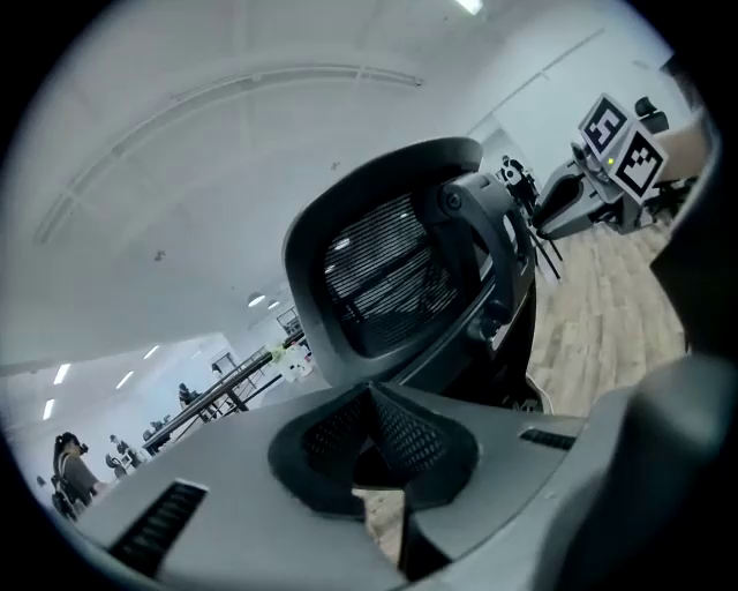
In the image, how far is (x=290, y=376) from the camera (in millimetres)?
1102

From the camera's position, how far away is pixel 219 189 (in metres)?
1.890

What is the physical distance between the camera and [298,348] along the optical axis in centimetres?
108.1

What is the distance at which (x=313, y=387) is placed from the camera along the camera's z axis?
860mm
